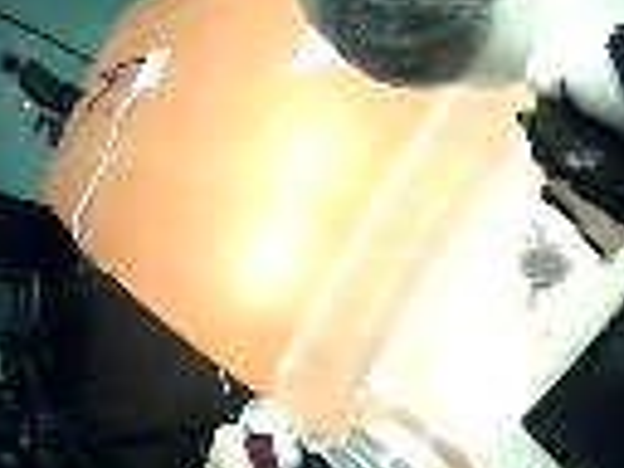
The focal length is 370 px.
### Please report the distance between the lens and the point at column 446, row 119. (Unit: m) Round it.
0.34 m from the camera.

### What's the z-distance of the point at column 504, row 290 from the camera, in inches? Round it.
I'd estimate 16 in.

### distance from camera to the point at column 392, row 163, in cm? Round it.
Somewhere near 58 cm.

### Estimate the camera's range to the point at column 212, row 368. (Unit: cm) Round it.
193 cm from the camera.

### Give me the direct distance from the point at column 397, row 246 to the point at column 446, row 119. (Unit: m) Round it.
Roughly 0.14 m.

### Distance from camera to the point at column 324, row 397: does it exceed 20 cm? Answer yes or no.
yes

